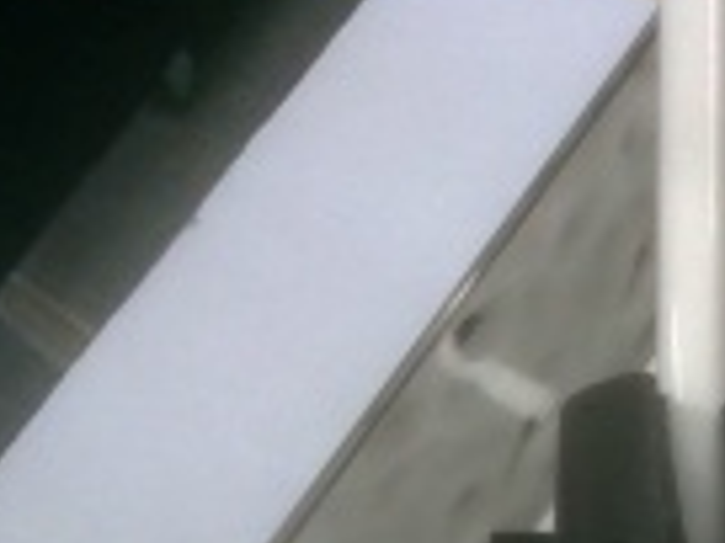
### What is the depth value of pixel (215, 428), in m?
That's 0.325 metres.

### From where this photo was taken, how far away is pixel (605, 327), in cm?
Roughly 25.1 centimetres from the viewpoint.

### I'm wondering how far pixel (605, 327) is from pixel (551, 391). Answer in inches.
About 0.7 inches, straight-line.

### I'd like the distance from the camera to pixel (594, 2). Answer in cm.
33.7 centimetres or so.

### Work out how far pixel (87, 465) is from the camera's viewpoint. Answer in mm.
It's roughly 339 millimetres from the lens.

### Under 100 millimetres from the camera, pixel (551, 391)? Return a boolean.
False

